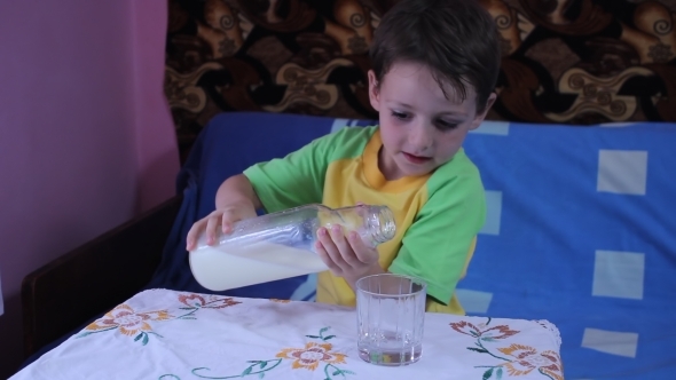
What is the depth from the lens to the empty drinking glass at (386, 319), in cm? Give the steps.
Opposite edges: (390, 273), (390, 365)
Real size across the line of sight: about 8.9 cm
Apparent size = 365 - 273 = 92 px
Focal length: about 770 px
Depth = focal length * real size / apparent size = 770 * 8.9 / 92 = 74.5 cm
